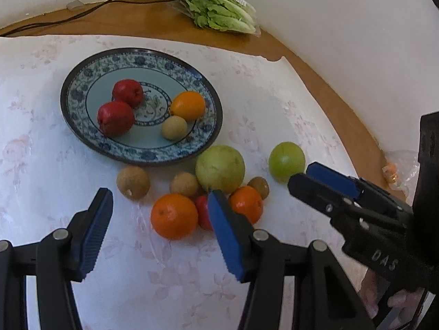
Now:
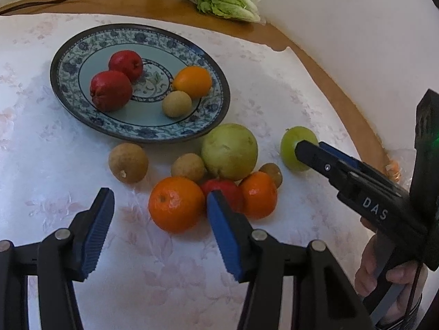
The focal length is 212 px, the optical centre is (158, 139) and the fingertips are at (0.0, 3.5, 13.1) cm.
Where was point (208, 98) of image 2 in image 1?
[203, 119]
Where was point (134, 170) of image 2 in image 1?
[138, 190]
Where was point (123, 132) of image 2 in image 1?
[127, 155]
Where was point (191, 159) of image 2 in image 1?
[186, 178]
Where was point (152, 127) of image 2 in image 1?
[152, 149]
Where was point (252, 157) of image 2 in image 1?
[239, 176]
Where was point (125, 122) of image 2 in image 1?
[129, 145]
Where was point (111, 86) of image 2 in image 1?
[116, 117]
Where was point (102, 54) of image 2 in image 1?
[105, 79]
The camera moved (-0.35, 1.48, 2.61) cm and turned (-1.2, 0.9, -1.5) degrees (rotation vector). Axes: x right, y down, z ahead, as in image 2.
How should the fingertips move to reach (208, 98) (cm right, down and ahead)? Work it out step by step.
Match in image 1: (203, 119)
Lens distortion: small
With the camera's turn undone = (203, 119) rotated by (1.2, -0.9, 1.5) degrees = (200, 116)
Shift in y = 116 − 98 = 18 px
Pixels from centre = 116 − 139 = -23 px
Depth = (focal length × move down − pixels from centre × move ahead) ÷ shift = (212 × 1.48 − (-23) × 2.61) ÷ 18 = (313.76 − (-60.03)) ÷ 18 = 373.79 ÷ 18 = 20.8 cm
Right of the camera ≈ 5.1 cm
Down from the camera ≈ -4.2 cm
Offset = (right, down, depth) − fingertips = (5.1, -4.2, 20.8) − (0.0, 3.5, 13.1) = (5.1, -7.7, 7.7) cm
If I closed now, would that point be between the fingertips? no
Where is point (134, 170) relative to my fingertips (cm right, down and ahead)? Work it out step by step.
Match in image 1: (138, 190)
Lens distortion: small
With the camera's turn undone = (138, 190) rotated by (1.2, -0.9, 1.5) degrees = (133, 185)
Shift in y = 185 − 170 = 15 px
Pixels from centre = 185 − 139 = 46 px
Depth = (focal length × move down − pixels from centre × move ahead) ÷ shift = (212 × 1.48 − 46 × 2.61) ÷ 15 = (313.76 − 120.06) ÷ 15 = 193.7 ÷ 15 = 12.9 cm
Right of the camera = (x − centre x) × depth ÷ focal length = (134 − 158) × 12.9 ÷ 212 = -1.5 cm
Down from the camera = (y − centre y) × depth ÷ focal length = (170 − 139) × 12.9 ÷ 212 = 1.9 cm
Offset = (right, down, depth) − fingertips = (-1.5, 1.9, 12.9) − (0.0, 3.5, 13.1) = (-1.5, -1.6, -0.2) cm
If I closed now, would that point be between the fingertips? maybe
